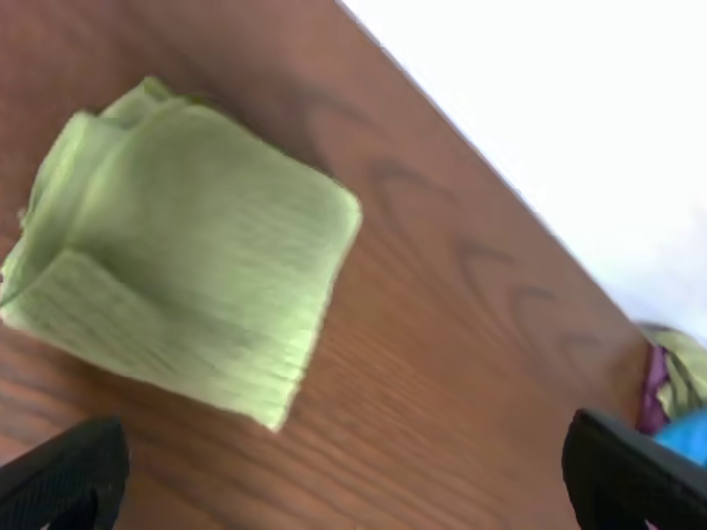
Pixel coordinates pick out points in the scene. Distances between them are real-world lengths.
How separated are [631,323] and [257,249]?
0.624 meters

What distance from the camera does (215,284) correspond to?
215mm

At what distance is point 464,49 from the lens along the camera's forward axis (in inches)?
15.48

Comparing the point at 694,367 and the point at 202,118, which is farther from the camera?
the point at 694,367

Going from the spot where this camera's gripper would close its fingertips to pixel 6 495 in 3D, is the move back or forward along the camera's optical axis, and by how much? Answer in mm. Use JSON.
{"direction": "back", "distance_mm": 32}

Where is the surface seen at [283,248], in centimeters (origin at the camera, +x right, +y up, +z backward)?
(-3.5, 0.8, -24.0)

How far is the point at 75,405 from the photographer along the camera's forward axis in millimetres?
214

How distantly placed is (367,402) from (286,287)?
132mm

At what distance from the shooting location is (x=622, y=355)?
0.640 meters

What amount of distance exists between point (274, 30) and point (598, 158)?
1.077 ft

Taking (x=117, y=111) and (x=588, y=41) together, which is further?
(x=588, y=41)

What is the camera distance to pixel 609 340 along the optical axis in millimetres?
615

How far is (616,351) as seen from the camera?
2.067 ft

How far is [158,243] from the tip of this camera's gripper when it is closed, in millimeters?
136

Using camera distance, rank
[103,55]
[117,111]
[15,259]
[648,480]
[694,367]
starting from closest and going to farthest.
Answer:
[648,480]
[15,259]
[117,111]
[103,55]
[694,367]

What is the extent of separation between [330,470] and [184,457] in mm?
101

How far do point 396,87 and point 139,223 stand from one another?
258mm

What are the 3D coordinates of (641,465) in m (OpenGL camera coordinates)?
(0.042, -0.030, -0.071)

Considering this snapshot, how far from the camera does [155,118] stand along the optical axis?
196 mm

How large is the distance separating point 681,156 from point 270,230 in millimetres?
402

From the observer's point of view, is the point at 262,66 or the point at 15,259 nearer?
the point at 15,259

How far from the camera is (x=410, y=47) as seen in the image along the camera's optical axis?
396 millimetres

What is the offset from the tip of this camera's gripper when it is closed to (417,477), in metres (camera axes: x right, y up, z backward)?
(0.052, -0.126, -0.265)

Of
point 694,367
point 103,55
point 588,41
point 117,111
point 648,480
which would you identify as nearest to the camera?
point 648,480

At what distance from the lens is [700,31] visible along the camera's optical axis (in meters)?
0.343

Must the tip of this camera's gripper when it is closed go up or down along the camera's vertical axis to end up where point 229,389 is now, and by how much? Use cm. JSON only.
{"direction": "down", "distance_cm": 2.6}

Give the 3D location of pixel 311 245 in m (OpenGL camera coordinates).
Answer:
(-0.023, 0.010, -0.252)
